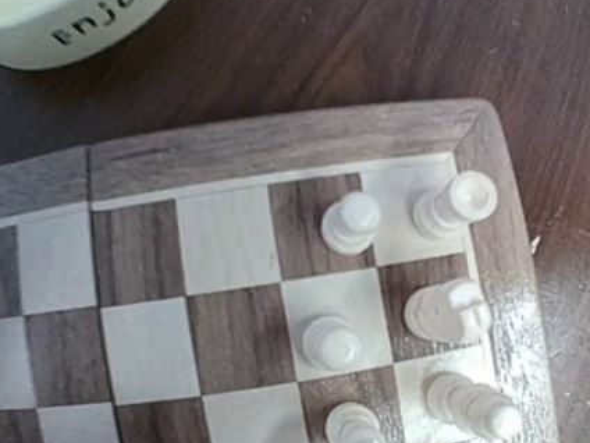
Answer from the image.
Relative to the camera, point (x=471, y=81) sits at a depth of 18.4 cm.
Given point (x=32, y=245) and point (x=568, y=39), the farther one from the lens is point (x=568, y=39).
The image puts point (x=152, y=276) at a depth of 14.1 cm.
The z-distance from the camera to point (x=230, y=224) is 14.4 cm.
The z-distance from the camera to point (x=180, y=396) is 13.4 cm.
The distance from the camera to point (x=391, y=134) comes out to 15.1 cm.
